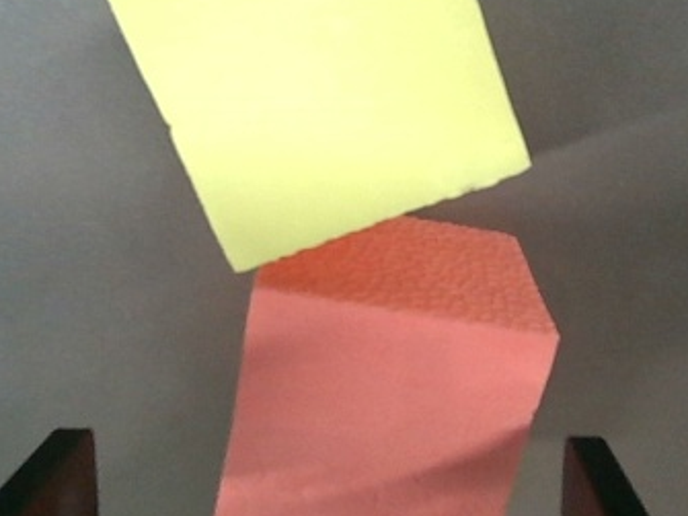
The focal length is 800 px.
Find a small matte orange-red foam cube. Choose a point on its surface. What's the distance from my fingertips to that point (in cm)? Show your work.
Where the fingertips would meet: pixel (330, 476), depth ≈ 16.4 cm
Small matte orange-red foam cube: pixel (387, 416), depth ≈ 15.4 cm
Ahead = object depth - fingertip depth = 15.4 - 16.4 = -1.0 cm
Right of the fingertips ≈ 1.2 cm
Down from the fingertips ≈ -1.6 cm
Distance = sqrt(ahead^2 + right^2 + down^2) = sqrt((-1.0)^2 + 1.2^2 + (-1.6)^2) = 2.2 cm
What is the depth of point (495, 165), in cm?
14.1
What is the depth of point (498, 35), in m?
0.194
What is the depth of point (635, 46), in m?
0.193
